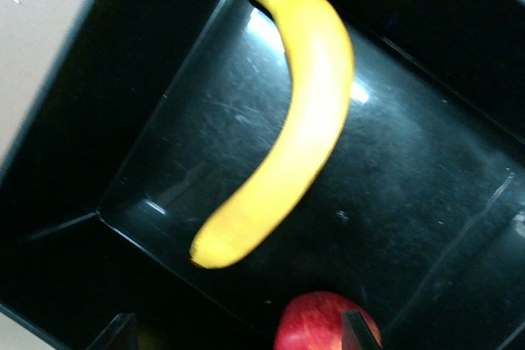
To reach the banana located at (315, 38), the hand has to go right.
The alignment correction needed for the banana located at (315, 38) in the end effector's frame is 1.5in right and 5.6in up.
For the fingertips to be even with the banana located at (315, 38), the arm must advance 1.6in.
